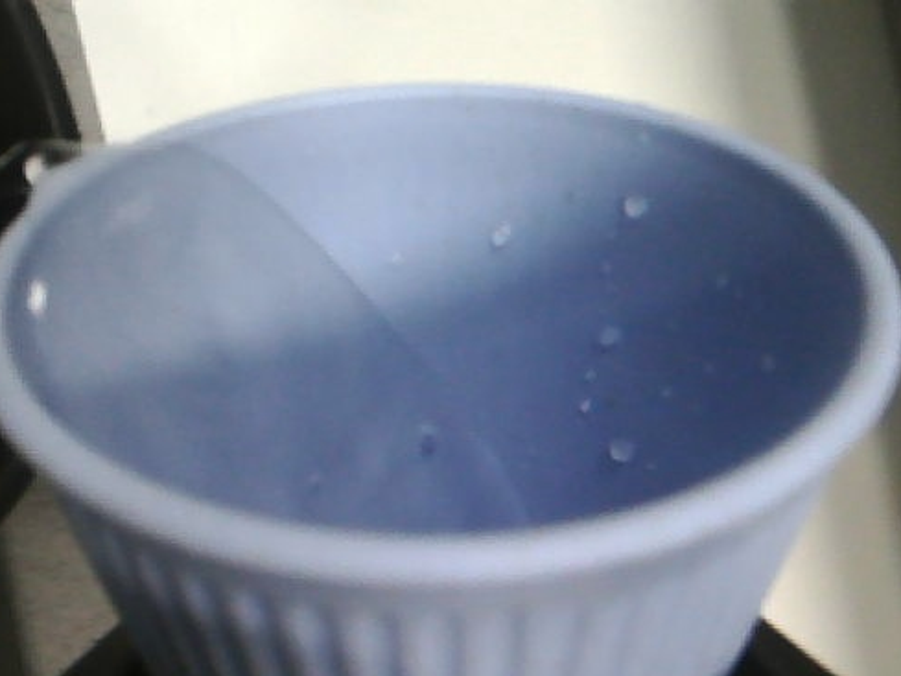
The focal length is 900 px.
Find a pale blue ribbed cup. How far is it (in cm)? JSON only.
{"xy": [439, 514], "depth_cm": 13.7}
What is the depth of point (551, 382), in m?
0.124
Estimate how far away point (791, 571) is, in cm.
34.2
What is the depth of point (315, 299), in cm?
12.0
